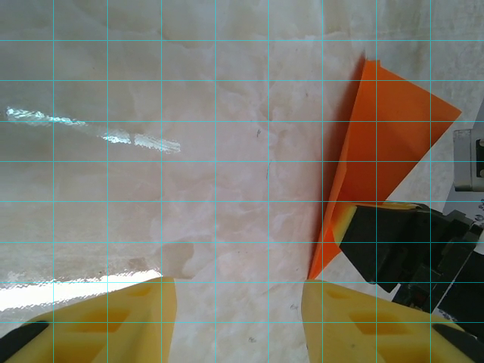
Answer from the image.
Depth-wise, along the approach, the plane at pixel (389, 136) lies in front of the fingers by 16.8 cm.
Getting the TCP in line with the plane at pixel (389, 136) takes 12.4 cm right and 0.0 cm up.
